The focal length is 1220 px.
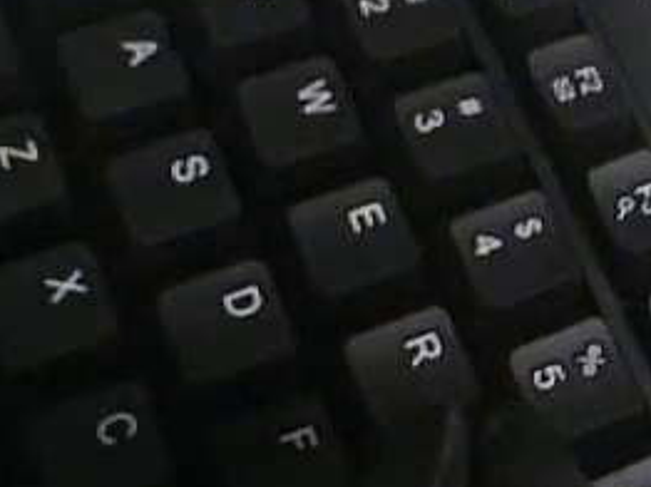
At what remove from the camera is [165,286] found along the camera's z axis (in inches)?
6.18

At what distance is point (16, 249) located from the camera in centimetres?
15.8

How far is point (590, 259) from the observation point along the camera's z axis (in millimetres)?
163

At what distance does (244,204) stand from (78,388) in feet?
0.101

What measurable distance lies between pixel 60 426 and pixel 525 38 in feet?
0.265

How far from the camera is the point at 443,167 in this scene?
164 mm

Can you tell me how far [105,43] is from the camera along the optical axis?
0.167m

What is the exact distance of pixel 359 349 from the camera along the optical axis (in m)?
0.154

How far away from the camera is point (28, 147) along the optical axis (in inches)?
6.35

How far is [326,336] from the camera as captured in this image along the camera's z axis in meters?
0.156

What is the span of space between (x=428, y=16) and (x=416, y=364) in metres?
0.050

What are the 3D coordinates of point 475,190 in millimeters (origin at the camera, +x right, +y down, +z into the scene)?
(20, -7, 164)

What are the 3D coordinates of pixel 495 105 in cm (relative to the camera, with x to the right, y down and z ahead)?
(2.3, -1.9, 16.7)

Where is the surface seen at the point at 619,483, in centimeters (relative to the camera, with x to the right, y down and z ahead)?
(3.7, 3.0, 15.1)

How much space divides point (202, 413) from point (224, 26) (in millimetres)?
53

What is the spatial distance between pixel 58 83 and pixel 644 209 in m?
0.080

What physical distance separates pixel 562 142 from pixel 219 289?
0.167ft

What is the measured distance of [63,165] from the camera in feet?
0.531
